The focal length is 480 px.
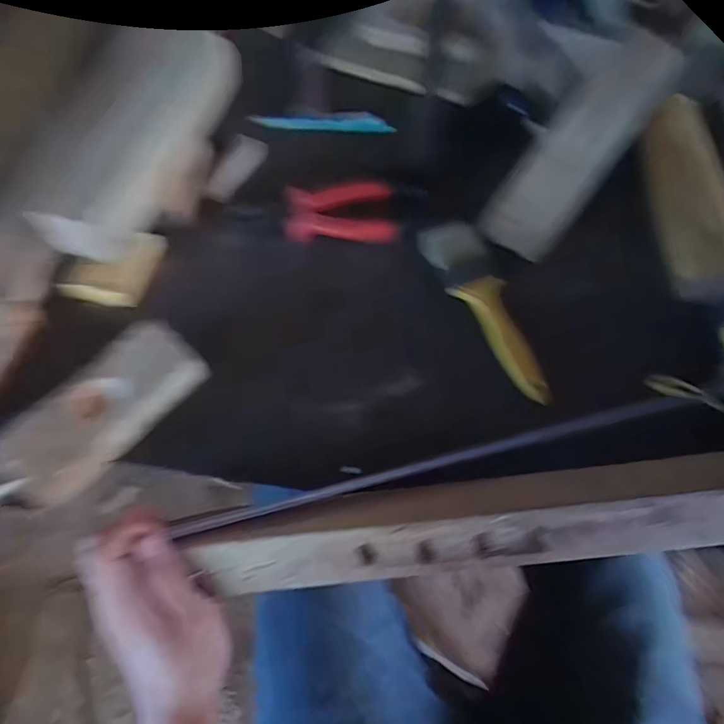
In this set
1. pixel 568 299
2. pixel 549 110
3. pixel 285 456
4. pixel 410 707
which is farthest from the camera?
pixel 568 299

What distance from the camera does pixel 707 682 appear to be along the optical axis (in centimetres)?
91.6

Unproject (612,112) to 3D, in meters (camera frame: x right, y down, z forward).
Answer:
(0.222, -0.222, 0.425)

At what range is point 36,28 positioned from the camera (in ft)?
3.405

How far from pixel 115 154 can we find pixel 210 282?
13.1 cm

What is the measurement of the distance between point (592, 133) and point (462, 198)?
0.411ft

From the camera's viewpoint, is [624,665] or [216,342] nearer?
[216,342]

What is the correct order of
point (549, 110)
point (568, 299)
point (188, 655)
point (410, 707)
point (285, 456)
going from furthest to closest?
point (568, 299) → point (549, 110) → point (410, 707) → point (285, 456) → point (188, 655)

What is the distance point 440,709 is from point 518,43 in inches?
26.28

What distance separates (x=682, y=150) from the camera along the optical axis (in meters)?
0.447

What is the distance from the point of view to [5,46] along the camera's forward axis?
1.032 meters

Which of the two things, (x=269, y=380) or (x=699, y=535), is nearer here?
(x=699, y=535)

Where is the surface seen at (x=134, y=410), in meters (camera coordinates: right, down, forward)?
(-0.163, 0.035, 0.343)

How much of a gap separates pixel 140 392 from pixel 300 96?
1.188 feet

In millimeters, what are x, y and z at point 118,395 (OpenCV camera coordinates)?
(-173, 23, 340)

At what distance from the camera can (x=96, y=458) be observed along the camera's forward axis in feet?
1.095

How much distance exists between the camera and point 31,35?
1.041 metres

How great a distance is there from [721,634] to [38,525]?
1367mm

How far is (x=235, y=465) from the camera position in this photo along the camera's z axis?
0.376m

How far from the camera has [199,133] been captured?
448 mm

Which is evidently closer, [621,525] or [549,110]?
[621,525]

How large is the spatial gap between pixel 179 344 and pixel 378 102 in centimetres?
31.2

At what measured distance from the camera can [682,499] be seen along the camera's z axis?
0.930ft
